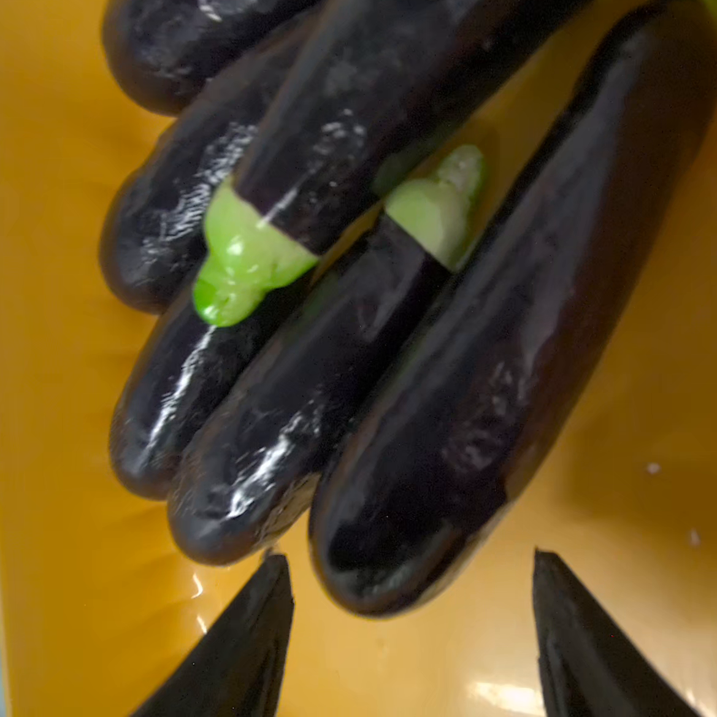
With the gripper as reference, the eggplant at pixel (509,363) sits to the right.
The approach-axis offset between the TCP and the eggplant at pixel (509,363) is 5mm.
